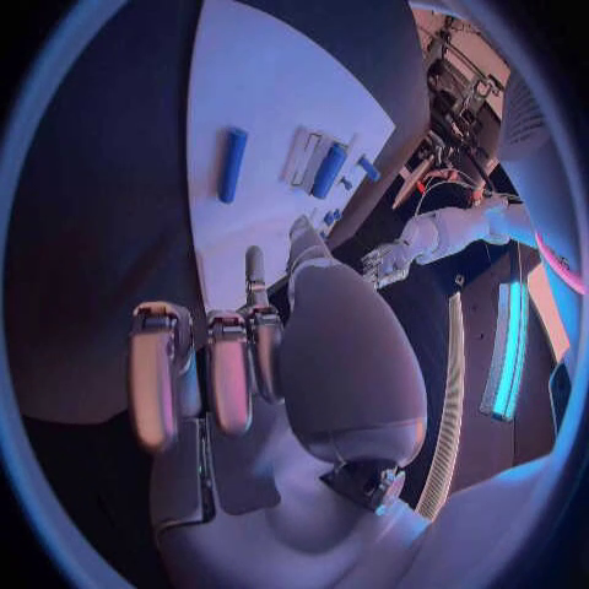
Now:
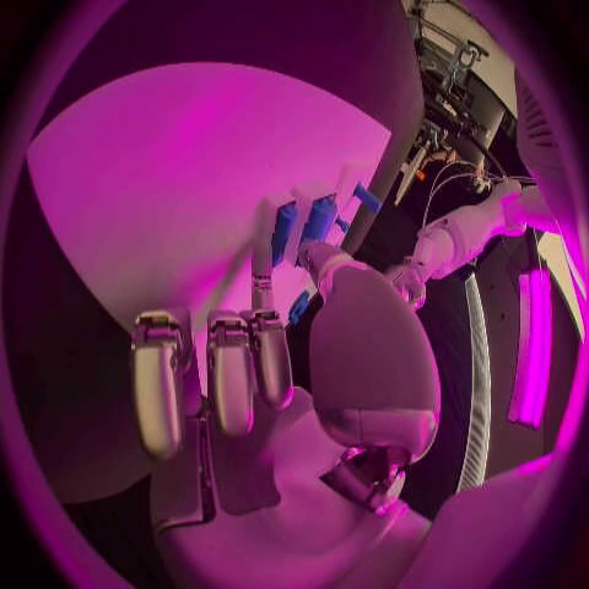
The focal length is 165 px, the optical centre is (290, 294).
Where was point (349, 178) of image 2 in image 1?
[357, 145]
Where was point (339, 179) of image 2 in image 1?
[349, 143]
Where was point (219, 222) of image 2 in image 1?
[273, 123]
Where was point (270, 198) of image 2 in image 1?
[304, 124]
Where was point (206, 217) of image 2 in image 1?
[268, 114]
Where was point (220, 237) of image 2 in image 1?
[269, 134]
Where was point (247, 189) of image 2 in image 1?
[294, 112]
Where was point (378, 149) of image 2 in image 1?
[383, 134]
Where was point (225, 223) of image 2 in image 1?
[275, 127]
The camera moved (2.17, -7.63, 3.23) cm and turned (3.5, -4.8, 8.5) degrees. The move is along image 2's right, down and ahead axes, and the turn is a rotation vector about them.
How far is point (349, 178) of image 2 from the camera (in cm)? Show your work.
Match in image 1: (357, 145)
Lens distortion: too large to triangulate
Estimated depth ≈ 18.4 cm
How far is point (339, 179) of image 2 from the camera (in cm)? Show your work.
Match in image 1: (349, 143)
Lens distortion: too large to triangulate
Estimated depth ≈ 17.8 cm
